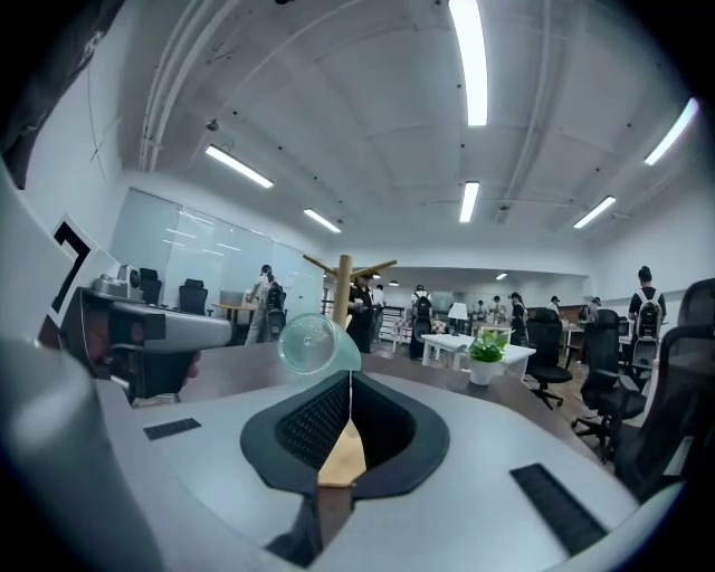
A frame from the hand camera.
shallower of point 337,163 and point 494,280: point 337,163
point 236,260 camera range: 3.15 metres
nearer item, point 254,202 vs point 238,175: point 238,175
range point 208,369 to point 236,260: 3.51 metres
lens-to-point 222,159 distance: 1.74 metres
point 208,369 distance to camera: 0.41 metres
